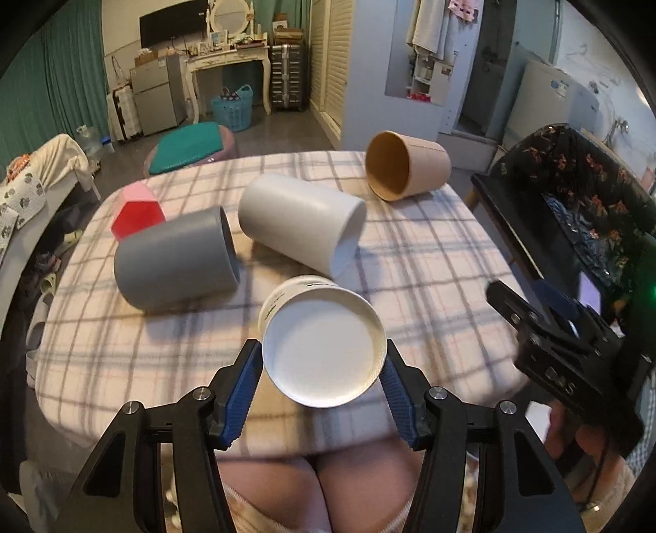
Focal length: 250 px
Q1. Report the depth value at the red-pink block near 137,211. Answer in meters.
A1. 0.206

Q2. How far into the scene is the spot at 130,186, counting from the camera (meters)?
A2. 0.244

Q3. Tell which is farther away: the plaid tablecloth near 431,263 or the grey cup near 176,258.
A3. plaid tablecloth

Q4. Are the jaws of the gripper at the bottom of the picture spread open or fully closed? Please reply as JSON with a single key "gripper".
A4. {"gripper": "open"}

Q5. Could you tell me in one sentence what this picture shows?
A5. A black gripper with blue pads holds a white paper cup above a table with a plaid cloth, where other cups and a red-pink block lie, in a lived-in room with a dressing table and suitcases behind.

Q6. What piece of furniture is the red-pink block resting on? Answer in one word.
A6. Table

